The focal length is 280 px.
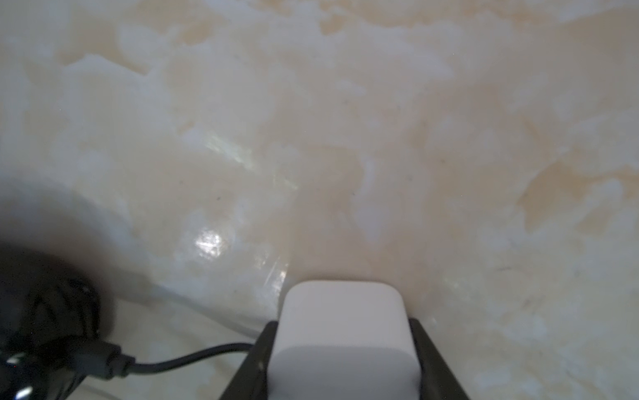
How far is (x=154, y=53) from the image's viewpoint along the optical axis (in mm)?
82

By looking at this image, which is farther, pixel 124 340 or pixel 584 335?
pixel 124 340

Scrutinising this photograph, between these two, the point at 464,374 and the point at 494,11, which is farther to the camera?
the point at 464,374

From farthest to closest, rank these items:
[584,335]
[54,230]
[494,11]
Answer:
[54,230], [584,335], [494,11]

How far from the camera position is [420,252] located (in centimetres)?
8.7

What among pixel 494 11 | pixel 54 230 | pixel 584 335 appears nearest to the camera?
pixel 494 11

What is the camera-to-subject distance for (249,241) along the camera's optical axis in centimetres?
9.6

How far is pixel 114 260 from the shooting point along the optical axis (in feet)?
0.354

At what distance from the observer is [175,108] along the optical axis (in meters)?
0.086

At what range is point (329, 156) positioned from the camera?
0.083m

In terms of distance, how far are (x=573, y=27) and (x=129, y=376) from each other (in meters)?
0.187

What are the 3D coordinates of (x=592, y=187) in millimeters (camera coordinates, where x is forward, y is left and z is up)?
(72, -78, 3)

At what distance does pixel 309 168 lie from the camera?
0.278ft

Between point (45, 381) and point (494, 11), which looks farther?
point (45, 381)

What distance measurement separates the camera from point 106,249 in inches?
4.21

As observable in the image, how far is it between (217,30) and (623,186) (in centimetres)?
12.1

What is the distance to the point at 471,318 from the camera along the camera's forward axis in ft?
0.301

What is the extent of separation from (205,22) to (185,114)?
0.025m

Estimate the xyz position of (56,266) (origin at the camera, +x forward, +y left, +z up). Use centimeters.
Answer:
(10.5, 8.9, -2.1)

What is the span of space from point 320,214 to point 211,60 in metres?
0.053

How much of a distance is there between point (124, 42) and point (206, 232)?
0.057 meters

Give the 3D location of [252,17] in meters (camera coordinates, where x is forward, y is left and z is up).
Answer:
(0.074, 0.018, 0.046)
